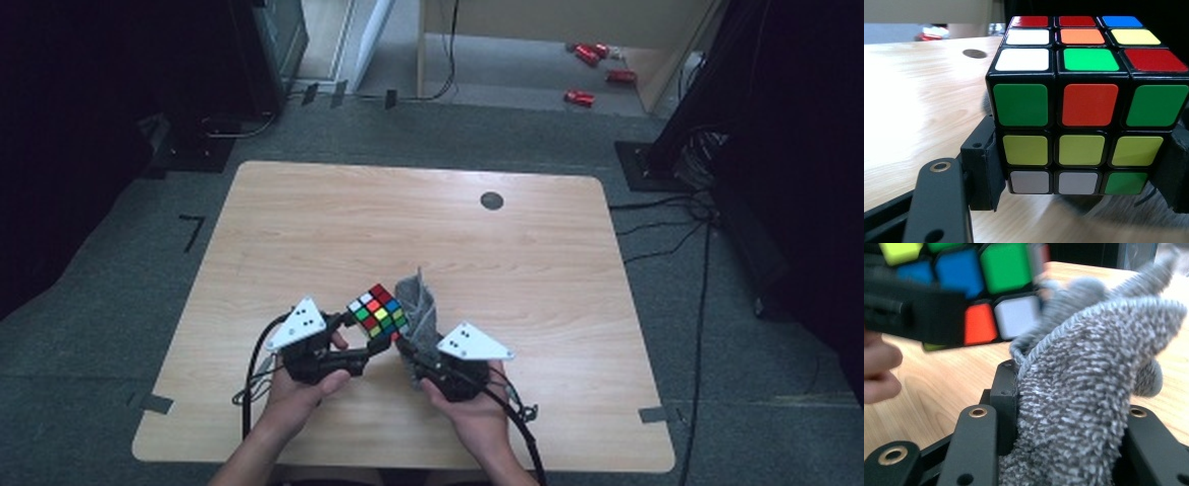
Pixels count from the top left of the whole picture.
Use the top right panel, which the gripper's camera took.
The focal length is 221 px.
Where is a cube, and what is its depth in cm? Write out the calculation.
Position in the image: (1088, 103)
Opposite edges: (991, 105), (1184, 105)
Size in the image = 1184 − 991 = 193 px
Actual size ≈ 6.2 cm
Depth = focal length × actual size ÷ size in the image = 221 × 6.2 ÷ 193 = 7.1 cm
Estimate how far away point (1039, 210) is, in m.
0.204
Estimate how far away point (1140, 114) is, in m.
0.073
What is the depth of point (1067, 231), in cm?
19.4
